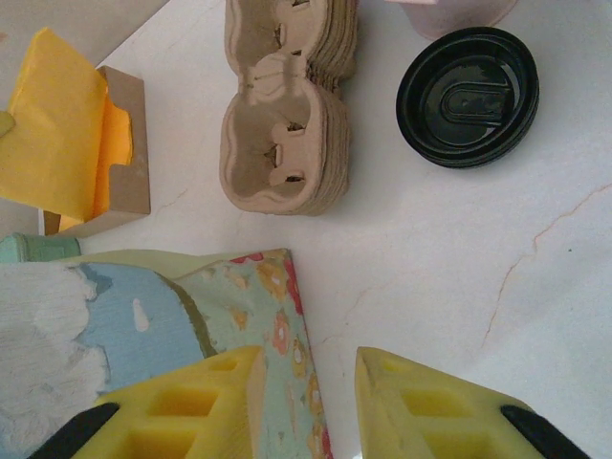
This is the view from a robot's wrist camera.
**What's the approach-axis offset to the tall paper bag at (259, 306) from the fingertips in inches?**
Roughly 6.7 inches

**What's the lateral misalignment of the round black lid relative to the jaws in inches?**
Right by 4.5 inches

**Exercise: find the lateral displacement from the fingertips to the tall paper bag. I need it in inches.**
Left by 1.5 inches

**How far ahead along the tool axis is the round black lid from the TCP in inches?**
Roughly 8.3 inches

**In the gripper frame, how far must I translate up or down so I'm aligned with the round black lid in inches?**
Up by 1.5 inches

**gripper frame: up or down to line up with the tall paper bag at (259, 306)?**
Down

